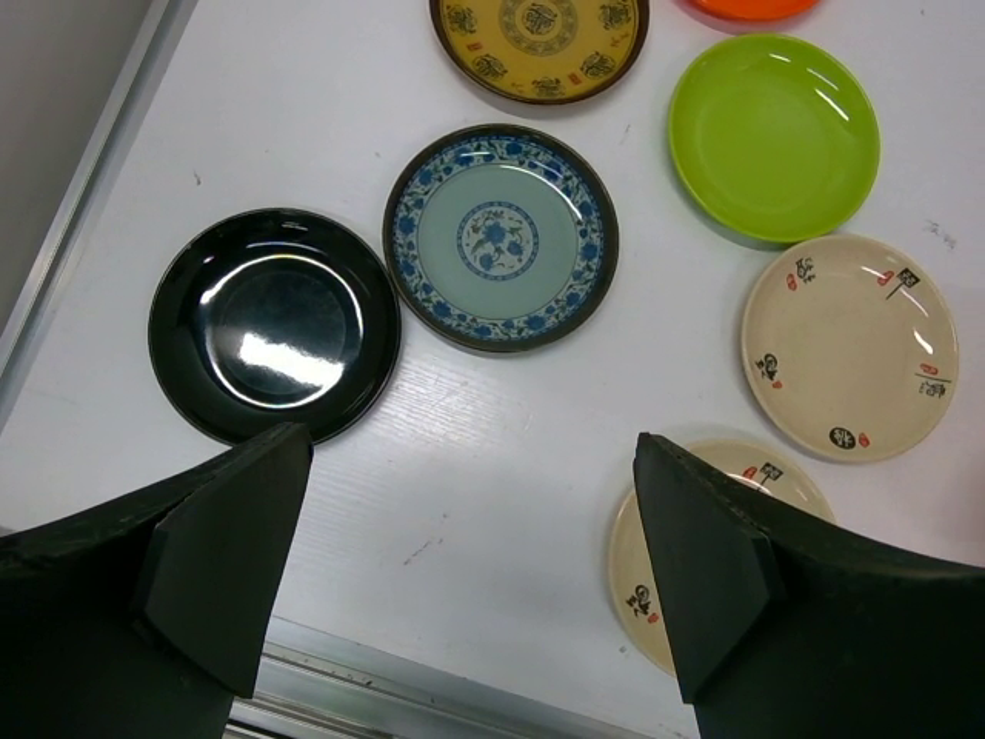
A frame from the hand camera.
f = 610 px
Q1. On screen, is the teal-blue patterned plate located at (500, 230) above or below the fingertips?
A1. Above

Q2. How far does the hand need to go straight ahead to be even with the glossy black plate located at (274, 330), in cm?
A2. 17.6 cm

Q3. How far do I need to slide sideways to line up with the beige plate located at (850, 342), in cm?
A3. Right: 24.9 cm

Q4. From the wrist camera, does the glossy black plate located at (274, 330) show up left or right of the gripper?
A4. Left

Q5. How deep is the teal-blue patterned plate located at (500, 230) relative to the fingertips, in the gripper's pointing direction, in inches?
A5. 9.6 in

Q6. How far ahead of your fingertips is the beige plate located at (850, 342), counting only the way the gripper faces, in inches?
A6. 7.8 in

